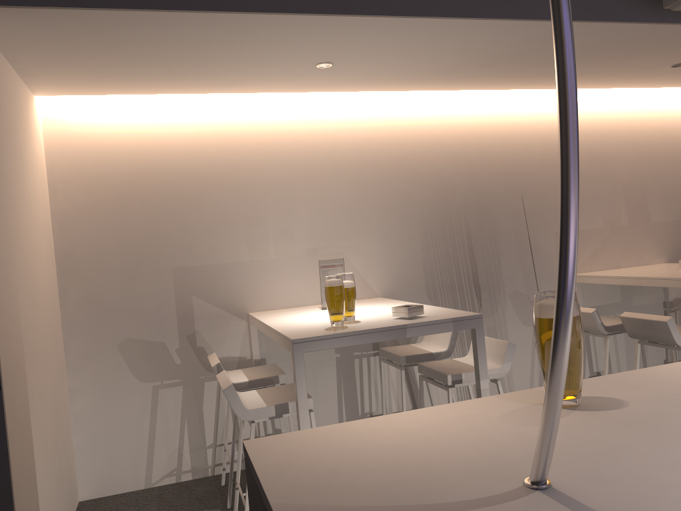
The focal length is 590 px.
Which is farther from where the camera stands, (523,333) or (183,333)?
(523,333)

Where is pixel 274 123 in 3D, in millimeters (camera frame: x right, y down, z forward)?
(-475, -948, 4236)

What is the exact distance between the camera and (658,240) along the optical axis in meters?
5.20

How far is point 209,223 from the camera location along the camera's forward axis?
410 centimetres

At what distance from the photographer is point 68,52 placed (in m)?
2.98

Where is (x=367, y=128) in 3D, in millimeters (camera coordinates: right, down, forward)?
(203, -954, 4441)

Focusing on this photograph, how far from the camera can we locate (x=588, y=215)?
197 inches

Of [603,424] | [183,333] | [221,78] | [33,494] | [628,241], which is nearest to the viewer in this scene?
[603,424]

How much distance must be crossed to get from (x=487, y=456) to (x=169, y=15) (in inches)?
93.8

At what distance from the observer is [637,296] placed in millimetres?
5130

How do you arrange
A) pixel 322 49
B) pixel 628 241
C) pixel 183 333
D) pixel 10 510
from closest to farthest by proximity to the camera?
1. pixel 10 510
2. pixel 322 49
3. pixel 183 333
4. pixel 628 241

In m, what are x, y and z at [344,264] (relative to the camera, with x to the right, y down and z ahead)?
(0.03, 0.07, 4.37)

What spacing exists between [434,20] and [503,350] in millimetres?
1821

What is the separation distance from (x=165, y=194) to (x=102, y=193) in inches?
15.6

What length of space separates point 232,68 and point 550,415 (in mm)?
3082

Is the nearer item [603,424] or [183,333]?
[603,424]

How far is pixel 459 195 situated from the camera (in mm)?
4652

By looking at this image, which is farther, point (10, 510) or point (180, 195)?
point (180, 195)

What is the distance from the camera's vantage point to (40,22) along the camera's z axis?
8.54 ft

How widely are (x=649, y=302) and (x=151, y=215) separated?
13.8 feet

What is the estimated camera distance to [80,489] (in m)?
3.84

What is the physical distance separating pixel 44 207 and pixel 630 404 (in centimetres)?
344

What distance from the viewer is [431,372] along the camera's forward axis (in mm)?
3394
